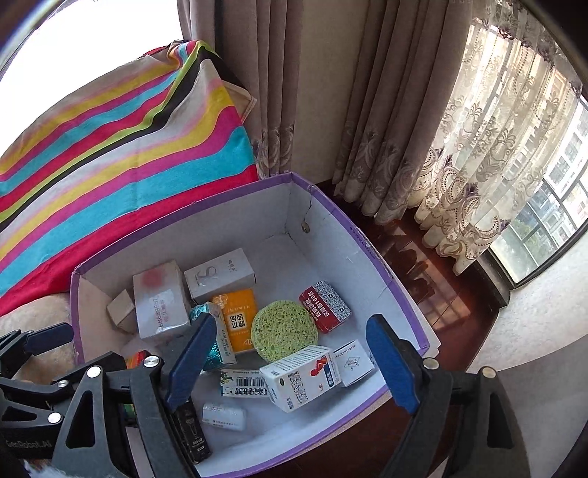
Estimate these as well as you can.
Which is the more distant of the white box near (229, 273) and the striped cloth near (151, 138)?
The striped cloth.
